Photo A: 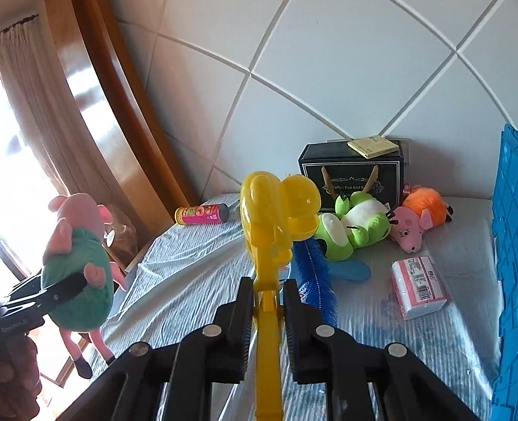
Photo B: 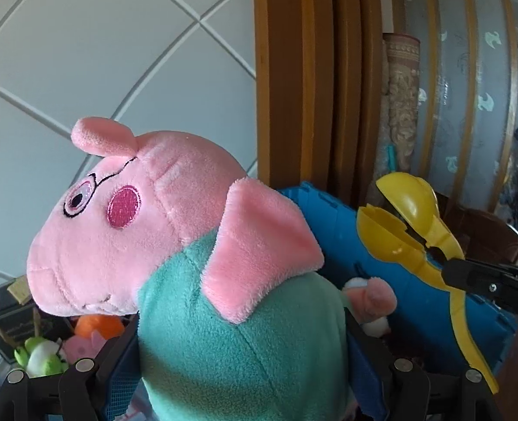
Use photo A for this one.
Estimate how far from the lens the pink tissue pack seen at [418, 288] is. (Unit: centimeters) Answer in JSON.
{"value_cm": 35.7}

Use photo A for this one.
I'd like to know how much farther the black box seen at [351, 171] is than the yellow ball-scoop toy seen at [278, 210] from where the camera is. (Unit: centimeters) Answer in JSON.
{"value_cm": 44.6}

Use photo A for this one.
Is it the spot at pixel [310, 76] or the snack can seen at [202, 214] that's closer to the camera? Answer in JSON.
{"value": "spot at pixel [310, 76]"}

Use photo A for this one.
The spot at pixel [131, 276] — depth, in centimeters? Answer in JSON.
{"value_cm": 75.6}

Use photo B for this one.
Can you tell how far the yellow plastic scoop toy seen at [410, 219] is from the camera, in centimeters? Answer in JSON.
{"value_cm": 15.9}

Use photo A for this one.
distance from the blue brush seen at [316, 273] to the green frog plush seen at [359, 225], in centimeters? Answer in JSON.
{"value_cm": 13.2}

